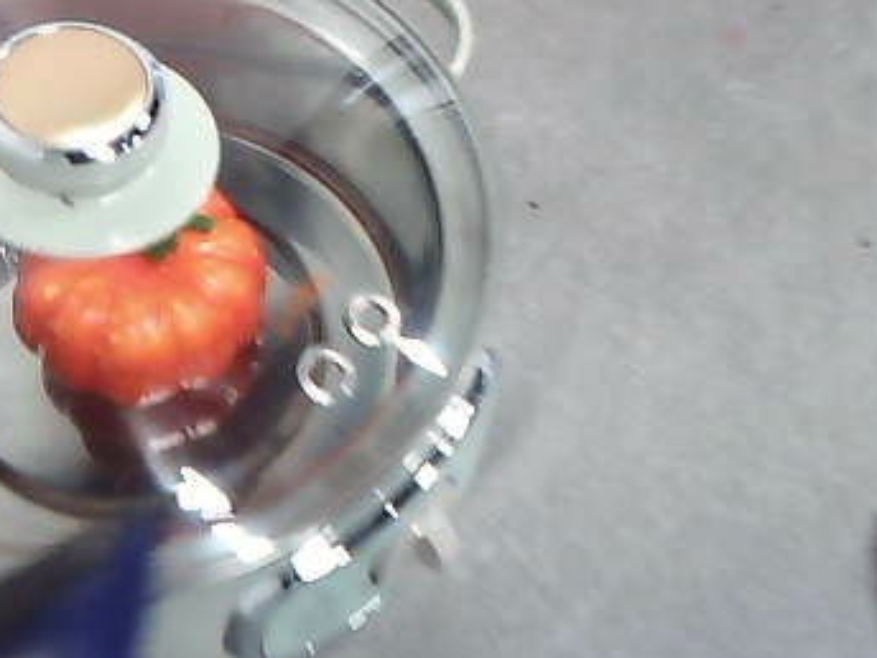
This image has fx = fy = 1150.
[request] What's the camera depth reading for the lid at [98, 238]?
[1] 31.4 centimetres
[2] 52.2 centimetres
[reply] [1] 31.4 centimetres
